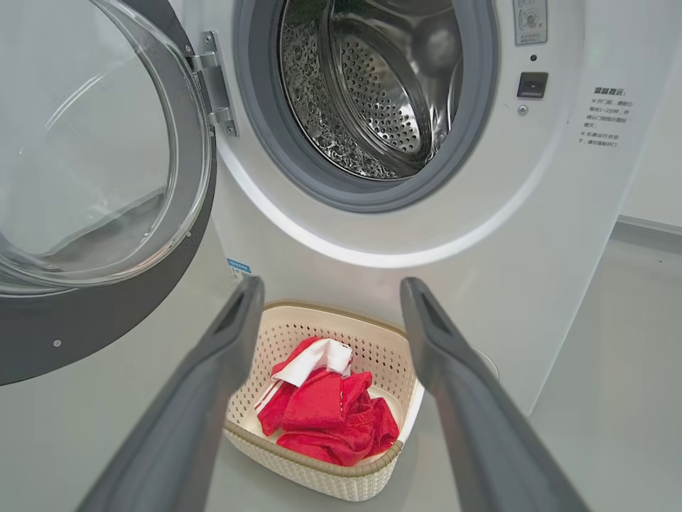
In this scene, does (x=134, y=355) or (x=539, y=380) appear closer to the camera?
(x=539, y=380)

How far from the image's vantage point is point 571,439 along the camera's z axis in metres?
0.509

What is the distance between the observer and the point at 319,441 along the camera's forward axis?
45.1 centimetres

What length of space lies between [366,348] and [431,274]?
170 millimetres

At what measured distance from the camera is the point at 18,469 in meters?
0.478

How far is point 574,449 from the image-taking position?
0.495 m

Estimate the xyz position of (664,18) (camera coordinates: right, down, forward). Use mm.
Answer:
(223, -163, 251)

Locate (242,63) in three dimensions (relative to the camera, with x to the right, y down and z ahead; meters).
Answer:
(-0.127, -0.248, 0.458)

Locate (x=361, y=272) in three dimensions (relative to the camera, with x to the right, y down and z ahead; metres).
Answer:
(0.028, 0.023, 0.515)

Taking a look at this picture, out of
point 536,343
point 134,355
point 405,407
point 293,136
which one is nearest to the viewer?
point 536,343

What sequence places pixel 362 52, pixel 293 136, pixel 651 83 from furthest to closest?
1. pixel 362 52
2. pixel 293 136
3. pixel 651 83

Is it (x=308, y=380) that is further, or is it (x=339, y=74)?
(x=339, y=74)

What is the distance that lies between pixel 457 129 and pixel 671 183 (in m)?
0.716

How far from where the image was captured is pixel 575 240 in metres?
0.354

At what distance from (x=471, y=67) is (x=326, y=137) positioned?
1.463 ft

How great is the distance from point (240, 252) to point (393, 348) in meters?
0.328

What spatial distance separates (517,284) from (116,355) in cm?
73.8

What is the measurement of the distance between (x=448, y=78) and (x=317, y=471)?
2.254ft

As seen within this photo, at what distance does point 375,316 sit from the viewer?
550mm

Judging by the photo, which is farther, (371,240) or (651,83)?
(371,240)

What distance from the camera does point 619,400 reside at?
55.6 cm

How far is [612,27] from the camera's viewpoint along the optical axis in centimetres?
26.7

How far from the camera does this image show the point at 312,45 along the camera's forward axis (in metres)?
0.739
